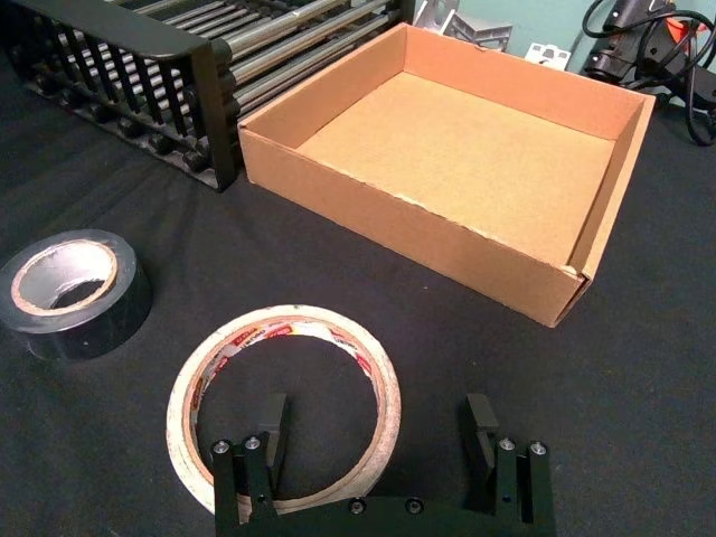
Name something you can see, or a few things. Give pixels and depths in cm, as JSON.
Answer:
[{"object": "silver tape", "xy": [73, 291], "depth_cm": 22.0}, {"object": "brown box", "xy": [464, 157], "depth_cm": 30.8}, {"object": "white tape", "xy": [285, 396], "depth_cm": 17.7}]

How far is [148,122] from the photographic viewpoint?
0.284m

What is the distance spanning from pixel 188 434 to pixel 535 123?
12.67 inches

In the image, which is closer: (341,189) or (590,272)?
(590,272)

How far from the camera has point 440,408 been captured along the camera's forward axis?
18.9 cm

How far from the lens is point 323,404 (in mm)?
189

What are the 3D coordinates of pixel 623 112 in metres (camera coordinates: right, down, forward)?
(0.190, -0.118, 0.315)

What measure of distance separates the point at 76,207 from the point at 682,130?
0.445 meters

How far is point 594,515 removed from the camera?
16.4 centimetres

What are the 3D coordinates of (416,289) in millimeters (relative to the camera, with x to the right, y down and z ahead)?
(29, 7, 232)

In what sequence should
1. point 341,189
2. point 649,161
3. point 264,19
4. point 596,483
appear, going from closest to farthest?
1. point 596,483
2. point 341,189
3. point 649,161
4. point 264,19

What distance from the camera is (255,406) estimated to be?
186mm

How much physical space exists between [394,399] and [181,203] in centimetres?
17.6

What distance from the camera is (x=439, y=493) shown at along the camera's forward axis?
16.7 centimetres

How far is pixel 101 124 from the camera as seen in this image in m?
0.311

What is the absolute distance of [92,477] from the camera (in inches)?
6.47

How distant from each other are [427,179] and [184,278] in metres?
0.162

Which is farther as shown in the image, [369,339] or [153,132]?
[153,132]
